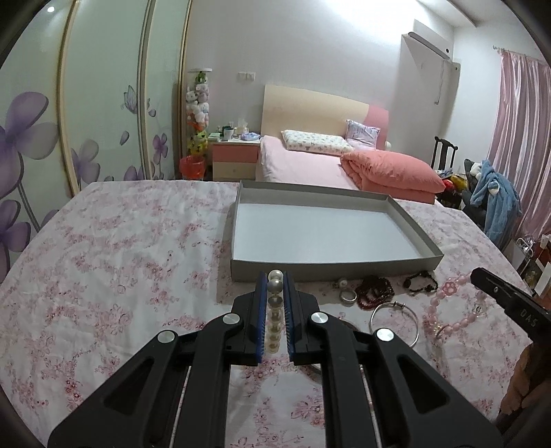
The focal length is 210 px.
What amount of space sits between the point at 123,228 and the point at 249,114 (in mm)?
2084

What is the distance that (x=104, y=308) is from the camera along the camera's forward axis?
0.167 meters

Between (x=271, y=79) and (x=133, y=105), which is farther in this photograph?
(x=271, y=79)

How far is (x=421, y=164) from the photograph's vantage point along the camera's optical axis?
124.3cm

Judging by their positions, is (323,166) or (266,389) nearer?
(266,389)

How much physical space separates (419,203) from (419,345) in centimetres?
46.6

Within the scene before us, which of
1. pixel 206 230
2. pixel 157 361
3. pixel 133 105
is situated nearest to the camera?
pixel 157 361

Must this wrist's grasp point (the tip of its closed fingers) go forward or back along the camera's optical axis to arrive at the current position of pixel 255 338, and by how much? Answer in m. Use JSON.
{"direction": "back", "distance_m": 0.063}

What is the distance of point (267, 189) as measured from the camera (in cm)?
39.7

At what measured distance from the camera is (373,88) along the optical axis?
6.268ft

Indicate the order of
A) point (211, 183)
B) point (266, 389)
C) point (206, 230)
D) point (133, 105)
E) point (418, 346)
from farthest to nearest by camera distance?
point (133, 105), point (211, 183), point (206, 230), point (418, 346), point (266, 389)

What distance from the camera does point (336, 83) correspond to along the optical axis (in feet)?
6.185

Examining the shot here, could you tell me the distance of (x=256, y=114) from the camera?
6.638 feet

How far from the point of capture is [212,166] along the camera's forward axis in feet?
6.697

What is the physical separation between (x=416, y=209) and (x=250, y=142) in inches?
66.49

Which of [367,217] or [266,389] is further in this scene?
[367,217]

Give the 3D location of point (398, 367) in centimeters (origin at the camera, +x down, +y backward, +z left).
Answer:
(4.2, -4.4, -3.6)

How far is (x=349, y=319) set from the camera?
20.8 centimetres

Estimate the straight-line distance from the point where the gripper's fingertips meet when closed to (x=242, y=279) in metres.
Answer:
0.115

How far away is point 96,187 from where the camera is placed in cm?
38.9

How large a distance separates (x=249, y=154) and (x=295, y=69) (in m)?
1.064

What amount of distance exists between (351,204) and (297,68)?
2.079 metres

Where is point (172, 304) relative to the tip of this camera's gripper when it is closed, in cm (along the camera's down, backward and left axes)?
(5.1, -6.6, 10.9)

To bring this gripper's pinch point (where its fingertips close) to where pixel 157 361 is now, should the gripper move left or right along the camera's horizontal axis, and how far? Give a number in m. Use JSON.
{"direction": "left", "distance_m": 0.036}

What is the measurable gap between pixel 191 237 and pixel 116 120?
1177mm

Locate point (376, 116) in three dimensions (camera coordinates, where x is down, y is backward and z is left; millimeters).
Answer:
(-1254, -2047, -1189)

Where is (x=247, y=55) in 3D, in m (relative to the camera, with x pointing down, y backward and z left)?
(-1.708, -1.649, 0.283)
